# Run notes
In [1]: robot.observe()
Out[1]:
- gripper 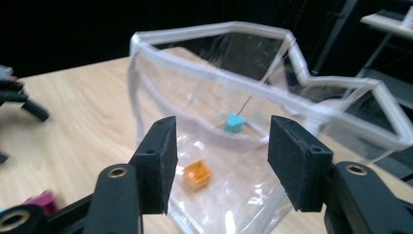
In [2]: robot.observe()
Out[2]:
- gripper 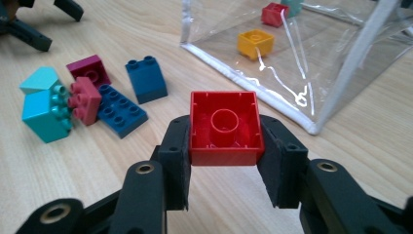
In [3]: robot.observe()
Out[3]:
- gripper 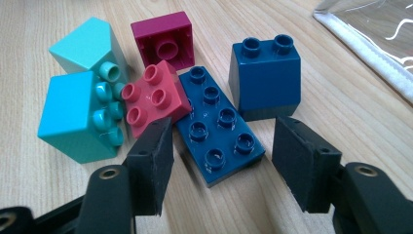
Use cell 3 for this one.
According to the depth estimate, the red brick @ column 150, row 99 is 102 mm from the camera.
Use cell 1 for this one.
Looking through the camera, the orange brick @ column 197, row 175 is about 312 mm away.
